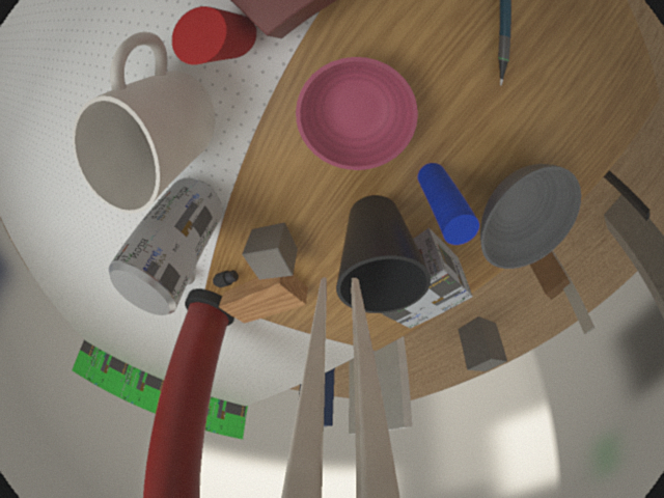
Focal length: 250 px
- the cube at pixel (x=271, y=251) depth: 23cm
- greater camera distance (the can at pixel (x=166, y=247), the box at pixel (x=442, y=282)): the box
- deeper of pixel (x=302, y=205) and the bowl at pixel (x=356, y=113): pixel (x=302, y=205)
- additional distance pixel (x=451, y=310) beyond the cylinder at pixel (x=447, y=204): 181cm
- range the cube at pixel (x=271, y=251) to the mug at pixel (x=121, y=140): 18cm
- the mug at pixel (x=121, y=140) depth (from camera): 15cm
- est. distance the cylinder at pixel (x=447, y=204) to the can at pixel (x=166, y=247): 20cm
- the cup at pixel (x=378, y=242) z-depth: 17cm
